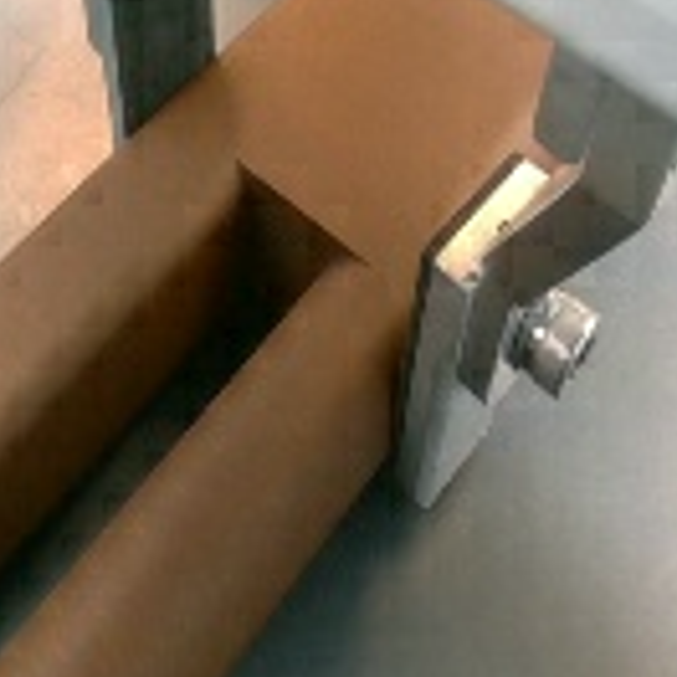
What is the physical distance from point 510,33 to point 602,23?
0.318 ft

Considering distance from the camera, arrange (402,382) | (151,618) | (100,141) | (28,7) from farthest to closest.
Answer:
1. (28,7)
2. (100,141)
3. (402,382)
4. (151,618)

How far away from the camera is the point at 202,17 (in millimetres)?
158

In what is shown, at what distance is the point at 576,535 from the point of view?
139 millimetres

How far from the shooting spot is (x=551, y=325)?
0.120 metres

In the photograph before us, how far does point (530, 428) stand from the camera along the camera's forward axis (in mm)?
150

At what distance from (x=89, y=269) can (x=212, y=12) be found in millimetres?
49

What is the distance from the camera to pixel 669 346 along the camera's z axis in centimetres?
16.0

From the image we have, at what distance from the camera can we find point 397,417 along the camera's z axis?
0.137 m

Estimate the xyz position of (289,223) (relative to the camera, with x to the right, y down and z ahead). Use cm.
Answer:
(-0.9, -1.5, 14.6)

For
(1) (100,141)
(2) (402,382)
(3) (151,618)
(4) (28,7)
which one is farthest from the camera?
(4) (28,7)

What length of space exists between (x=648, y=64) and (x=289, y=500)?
0.225 ft

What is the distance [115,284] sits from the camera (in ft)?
0.438

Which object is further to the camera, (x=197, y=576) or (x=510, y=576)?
(x=510, y=576)

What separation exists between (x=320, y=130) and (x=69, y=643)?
0.083 m

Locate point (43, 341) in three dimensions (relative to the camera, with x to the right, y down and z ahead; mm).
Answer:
(-48, 0, 127)

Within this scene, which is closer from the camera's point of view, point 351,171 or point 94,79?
point 351,171

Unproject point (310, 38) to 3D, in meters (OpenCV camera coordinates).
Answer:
(-0.006, -0.045, 0.165)

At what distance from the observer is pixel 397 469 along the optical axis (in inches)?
5.52

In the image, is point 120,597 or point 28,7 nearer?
point 120,597

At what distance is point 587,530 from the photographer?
14.0cm

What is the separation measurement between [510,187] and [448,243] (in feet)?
0.039

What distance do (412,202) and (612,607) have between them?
0.199 feet
